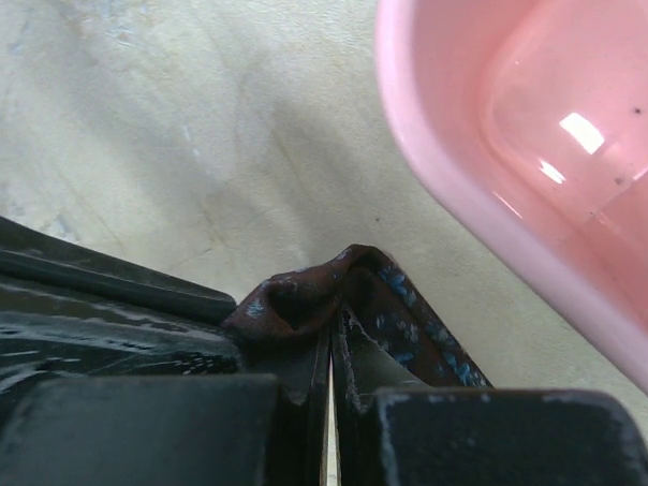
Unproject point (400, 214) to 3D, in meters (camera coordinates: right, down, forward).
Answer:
(0.026, -0.010, 0.145)

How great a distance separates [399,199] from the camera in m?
0.144

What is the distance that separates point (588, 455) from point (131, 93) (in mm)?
192

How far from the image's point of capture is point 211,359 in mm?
80

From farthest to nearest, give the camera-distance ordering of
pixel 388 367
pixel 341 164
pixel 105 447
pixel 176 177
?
1. pixel 176 177
2. pixel 341 164
3. pixel 388 367
4. pixel 105 447

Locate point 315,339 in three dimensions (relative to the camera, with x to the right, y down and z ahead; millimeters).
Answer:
(-2, 24, 105)

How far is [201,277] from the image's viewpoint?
18.1 cm

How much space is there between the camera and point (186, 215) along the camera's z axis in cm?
17.8

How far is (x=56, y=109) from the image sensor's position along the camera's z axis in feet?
0.628

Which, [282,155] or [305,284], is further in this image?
[282,155]

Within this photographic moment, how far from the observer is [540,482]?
28 mm

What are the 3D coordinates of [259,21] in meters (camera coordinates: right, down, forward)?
(-0.023, -0.078, 0.150)

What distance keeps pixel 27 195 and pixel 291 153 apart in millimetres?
144

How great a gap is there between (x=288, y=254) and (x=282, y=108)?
5.4cm

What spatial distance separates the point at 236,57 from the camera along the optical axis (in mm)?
156

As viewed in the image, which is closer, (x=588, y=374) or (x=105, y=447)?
(x=105, y=447)

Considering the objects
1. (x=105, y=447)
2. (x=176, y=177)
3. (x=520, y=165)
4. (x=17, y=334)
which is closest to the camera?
(x=105, y=447)

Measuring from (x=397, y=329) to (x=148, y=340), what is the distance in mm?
84

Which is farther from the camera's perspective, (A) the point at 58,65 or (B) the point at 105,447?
(A) the point at 58,65

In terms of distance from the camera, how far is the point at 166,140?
0.174m

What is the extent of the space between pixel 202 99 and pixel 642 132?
14.5 centimetres

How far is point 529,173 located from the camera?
0.126 metres
